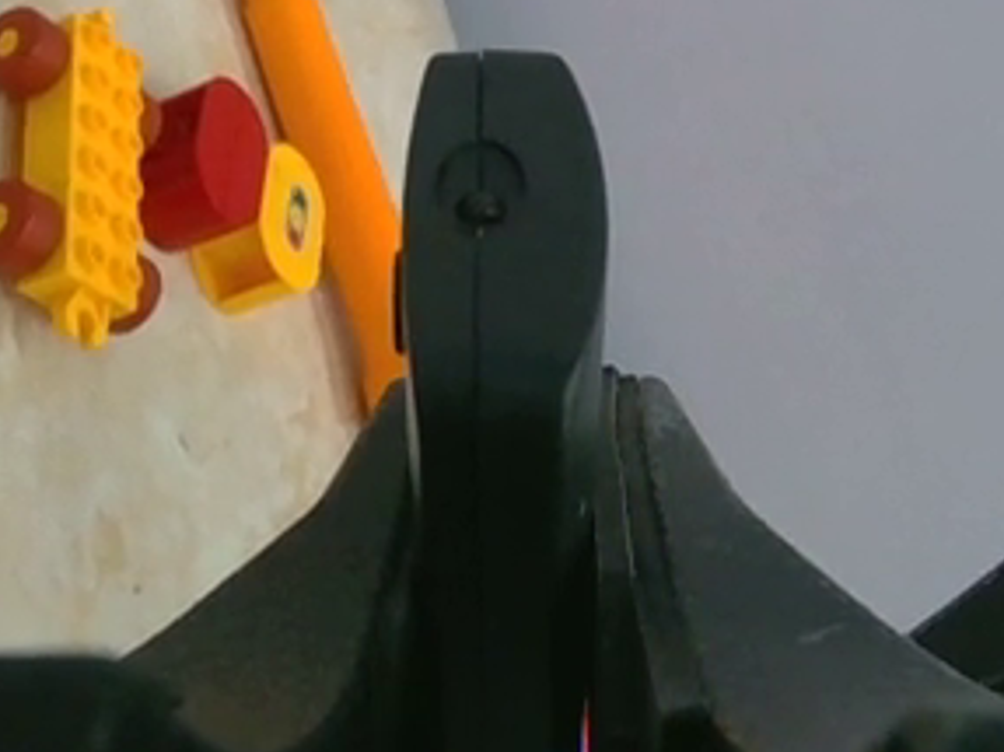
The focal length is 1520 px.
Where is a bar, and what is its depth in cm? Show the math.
Position in the image: (502, 281)
Edges: (414, 549), (592, 549)
Span in the image = 592 - 414 = 178 px
True span: about 1.3 cm
Depth = focal length * true span / span in the image = 1520 * 1.3 / 178 = 11.1 cm
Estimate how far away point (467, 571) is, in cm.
10.7
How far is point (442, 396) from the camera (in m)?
0.103
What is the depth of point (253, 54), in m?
0.646
